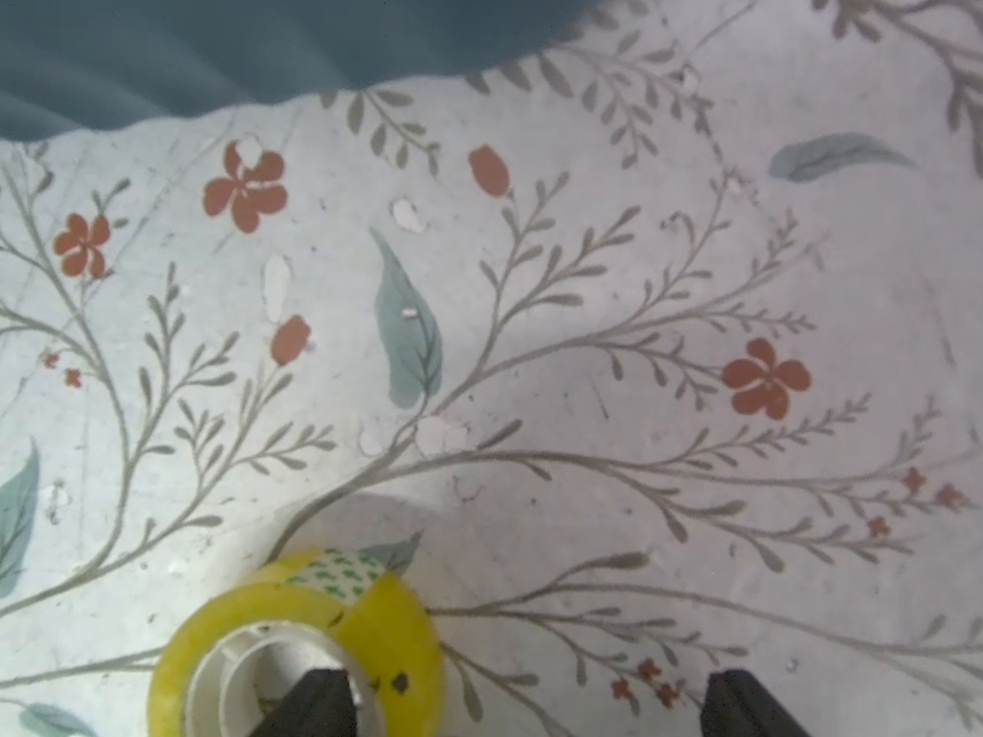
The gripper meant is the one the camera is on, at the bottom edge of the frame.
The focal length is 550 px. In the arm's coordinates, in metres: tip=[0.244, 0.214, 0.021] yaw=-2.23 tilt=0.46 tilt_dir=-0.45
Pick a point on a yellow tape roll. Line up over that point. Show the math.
Yellow tape roll: at (322, 597)
Where the gripper would land: (534, 672)
Offset right in the image ≈ -0.034 m
Offset up in the image ≈ 0.018 m
Image right, in the arm's axes = (cos(yaw), sin(yaw)) = (cos(-2.23), sin(-2.23)) = (-0.612, -0.790)
Image up, in the arm's axes = (-sin(yaw), cos(yaw)) = (0.790, -0.612)
Move = offset right × image right + offset up × image up = -0.034 × (-0.612, -0.790) + 0.018 × (0.790, -0.612) = (0.035, 0.016) m
Goal = tip + move = (0.244, 0.214) + (0.035, 0.016) = (0.279, 0.230) m
Distance to move = √(0.035² + 0.016²) = 0.038 m
Lined up to begin with (within 0.02 m)? 0.038 ≥ 0.02, so no
